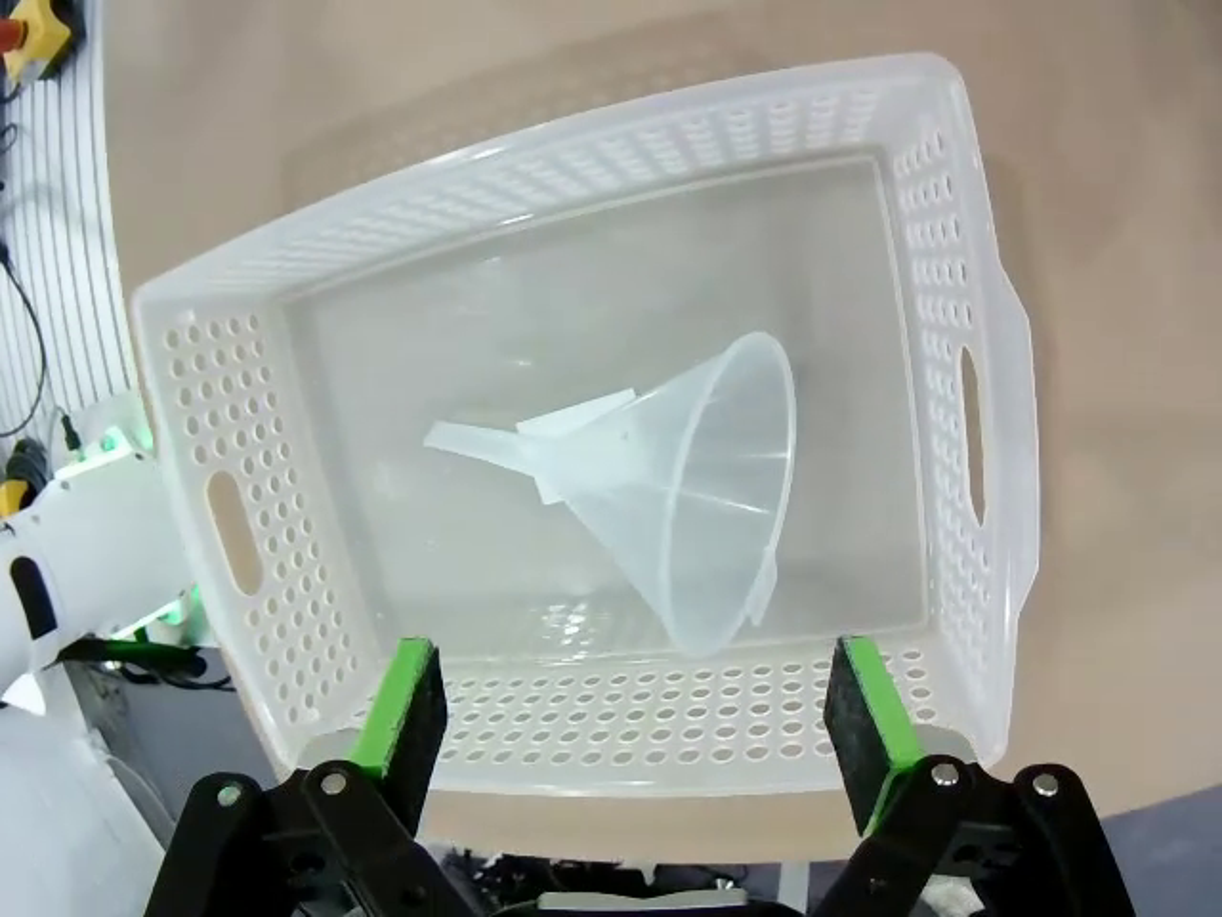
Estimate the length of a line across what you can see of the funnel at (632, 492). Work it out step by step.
Physical span: about 10.8 cm
Opposite edges: (605, 398), (676, 646)
Span in pixels = sqrt((676 - 605)^2 + (646 - 398)^2) = 258 px
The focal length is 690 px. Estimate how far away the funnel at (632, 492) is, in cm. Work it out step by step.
Distance from the camera = focal length * physical span / span in pixels = 690 * 10.8 / 258 = 28.9 cm
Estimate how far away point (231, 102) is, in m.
0.263
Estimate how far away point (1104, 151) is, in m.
0.192
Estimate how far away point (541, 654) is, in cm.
30.4
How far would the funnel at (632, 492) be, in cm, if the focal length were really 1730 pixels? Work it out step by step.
Distance from the camera = focal length * physical span / span in pixels = 1730 * 10.8 / 258 = 72.4 cm
